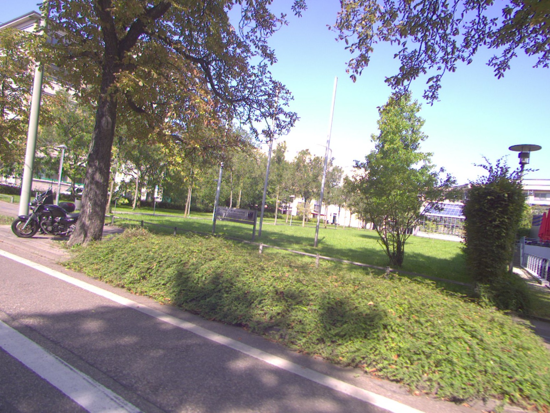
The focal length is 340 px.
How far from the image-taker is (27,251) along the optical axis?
861 cm

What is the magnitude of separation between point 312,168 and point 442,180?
32032mm

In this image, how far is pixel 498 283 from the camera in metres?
8.41

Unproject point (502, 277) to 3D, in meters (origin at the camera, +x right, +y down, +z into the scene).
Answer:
(5.75, 1.72, 8.25)

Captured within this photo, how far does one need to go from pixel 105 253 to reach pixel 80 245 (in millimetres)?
2128

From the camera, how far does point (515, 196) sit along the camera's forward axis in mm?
7893

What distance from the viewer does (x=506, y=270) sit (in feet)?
28.0

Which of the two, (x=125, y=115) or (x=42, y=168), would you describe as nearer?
(x=125, y=115)

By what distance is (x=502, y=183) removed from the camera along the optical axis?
795 cm

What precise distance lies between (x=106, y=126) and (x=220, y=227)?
44.2 ft

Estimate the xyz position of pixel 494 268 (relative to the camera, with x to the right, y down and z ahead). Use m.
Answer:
(5.34, 1.46, 7.95)

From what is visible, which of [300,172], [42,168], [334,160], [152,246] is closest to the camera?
[152,246]

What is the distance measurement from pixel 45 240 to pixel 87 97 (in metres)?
4.11

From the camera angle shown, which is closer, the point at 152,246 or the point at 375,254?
the point at 152,246

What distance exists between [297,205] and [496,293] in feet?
215

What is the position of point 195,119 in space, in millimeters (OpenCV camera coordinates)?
(-1942, -2040, 8454)

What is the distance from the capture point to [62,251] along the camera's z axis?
8454 mm

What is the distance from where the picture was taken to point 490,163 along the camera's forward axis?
8.13 metres

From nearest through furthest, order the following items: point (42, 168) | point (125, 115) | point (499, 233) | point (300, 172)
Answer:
1. point (499, 233)
2. point (125, 115)
3. point (42, 168)
4. point (300, 172)

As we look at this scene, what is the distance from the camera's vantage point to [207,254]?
6.34m

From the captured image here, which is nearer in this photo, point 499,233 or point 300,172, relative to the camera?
point 499,233

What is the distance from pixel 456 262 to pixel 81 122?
1075 inches

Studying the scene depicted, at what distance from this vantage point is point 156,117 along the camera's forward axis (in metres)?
11.4
